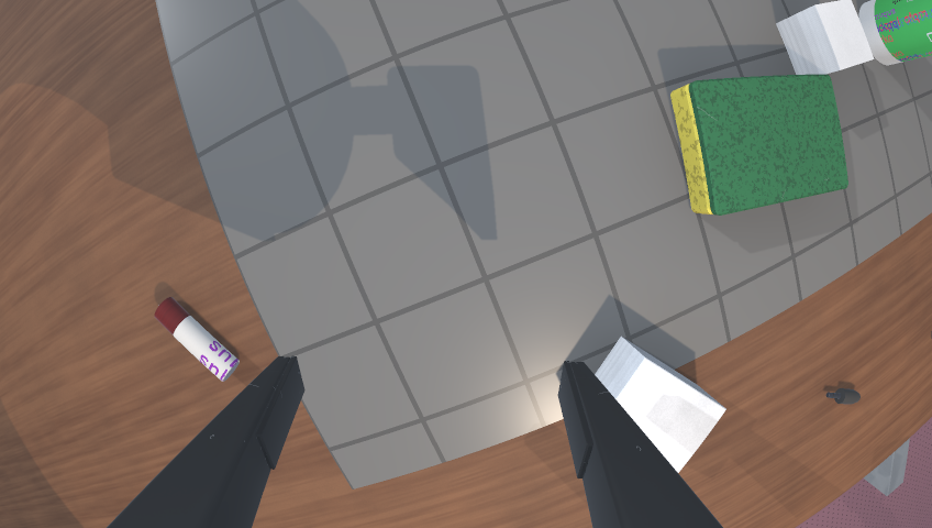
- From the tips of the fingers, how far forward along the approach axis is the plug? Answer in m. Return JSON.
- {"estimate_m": 0.040}
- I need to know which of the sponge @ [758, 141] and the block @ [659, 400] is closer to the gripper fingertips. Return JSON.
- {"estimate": "block"}
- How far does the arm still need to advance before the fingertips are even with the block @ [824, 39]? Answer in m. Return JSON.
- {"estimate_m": 0.080}
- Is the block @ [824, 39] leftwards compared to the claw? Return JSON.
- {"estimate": false}
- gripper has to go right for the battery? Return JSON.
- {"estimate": false}
